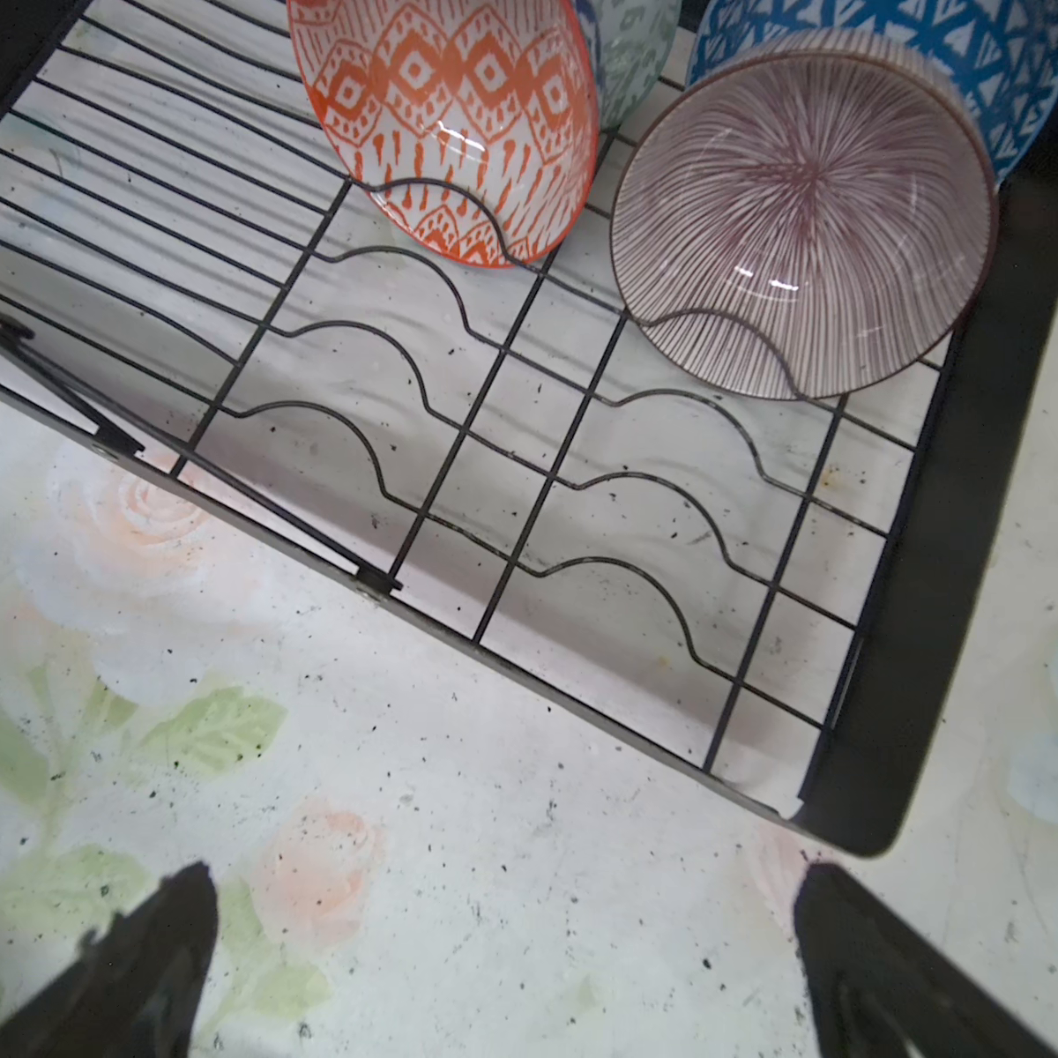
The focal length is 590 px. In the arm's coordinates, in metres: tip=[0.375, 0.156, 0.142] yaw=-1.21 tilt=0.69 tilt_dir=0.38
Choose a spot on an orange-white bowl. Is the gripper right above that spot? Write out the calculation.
Orange-white bowl: pixel (457, 121)
Going straight down, the gripper lands at: (504, 787)
Error right in the picture: about -0.020 m
Error up in the picture: about 0.251 m
Picture right, in the arm's axes = (cos(yaw), sin(yaw)) = (cos(-1.21), sin(-1.21)) = (0.353, -0.936)
Picture up, in the arm's axes = (-sin(yaw), cos(yaw)) = (0.936, 0.353)
Move = error right * picture right + error up * picture up = -0.020 * (0.353, -0.936) + 0.251 * (0.936, 0.353) = (0.228, 0.107) m
Target = tip + move = (0.375, 0.156) + (0.228, 0.107) = (0.603, 0.263) m
Distance to move = sqrt(0.228^2 + 0.107^2) = 0.252 m
Lined up (within 0.02 m)? 0.252 >= 0.02, so no
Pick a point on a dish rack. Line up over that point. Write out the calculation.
Dish rack: pixel (964, 548)
Going straight down, the gripper lands at: (504, 787)
Error right in the picture: about 0.138 m
Error up in the picture: about 0.071 m
Picture right, in the arm's axes = (cos(yaw), sin(yaw)) = (cos(-1.21), sin(-1.21)) = (0.353, -0.936)
Picture up, in the arm's axes = (-sin(yaw), cos(yaw)) = (0.936, 0.353)
Move = error right * picture right + error up * picture up = 0.138 * (0.353, -0.936) + 0.071 * (0.936, 0.353) = (0.115, -0.104) m
Target = tip + move = (0.375, 0.156) + (0.115, -0.104) = (0.490, 0.052) m
Distance to move = sqrt(0.115^2 + (-0.104)^2) = 0.155 m
Already lined up (within 0.02 m)? 0.155 >= 0.02, so no
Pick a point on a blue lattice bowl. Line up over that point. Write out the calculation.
Blue lattice bowl: pixel (964, 55)
Going straight down, the gripper lands at: (504, 787)
Error right in the picture: about 0.170 m
Error up in the picture: about 0.248 m
Picture right, in the arm's axes = (cos(yaw), sin(yaw)) = (cos(-1.21), sin(-1.21)) = (0.353, -0.936)
Picture up, in the arm's axes = (-sin(yaw), cos(yaw)) = (0.936, 0.353)
Move = error right * picture right + error up * picture up = 0.170 * (0.353, -0.936) + 0.248 * (0.936, 0.353) = (0.292, -0.072) m
Target = tip + move = (0.375, 0.156) + (0.292, -0.072) = (0.667, 0.084) m
Distance to move = sqrt(0.292^2 + (-0.072)^2) = 0.301 m
Already lined up (within 0.02 m)? 0.301 >= 0.02, so no
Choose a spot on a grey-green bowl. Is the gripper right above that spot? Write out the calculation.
Grey-green bowl: pixel (637, 46)
Going straight down, the gripper lands at: (504, 787)
Error right in the picture: about 0.050 m
Error up in the picture: about 0.252 m
Picture right, in the arm's axes = (cos(yaw), sin(yaw)) = (cos(-1.21), sin(-1.21)) = (0.353, -0.936)
Picture up, in the arm's axes = (-sin(yaw), cos(yaw)) = (0.936, 0.353)
Move = error right * picture right + error up * picture up = 0.050 * (0.353, -0.936) + 0.252 * (0.936, 0.353) = (0.254, 0.042) m
Target = tip + move = (0.375, 0.156) + (0.254, 0.042) = (0.629, 0.198) m
Distance to move = sqrt(0.254^2 + 0.042^2) = 0.257 m
Lined up (within 0.02 m)? 0.257 >= 0.02, so no
